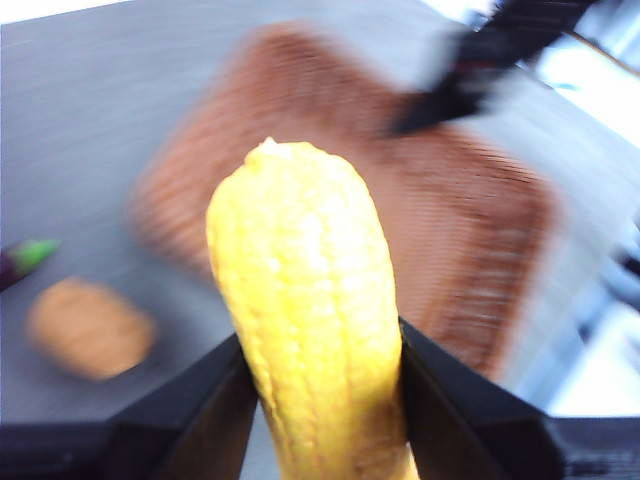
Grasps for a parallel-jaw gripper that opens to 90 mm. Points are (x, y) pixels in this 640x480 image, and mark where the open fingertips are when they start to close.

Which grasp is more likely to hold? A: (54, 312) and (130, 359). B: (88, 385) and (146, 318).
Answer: B

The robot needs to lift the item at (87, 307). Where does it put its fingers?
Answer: [[55, 374], [124, 300]]

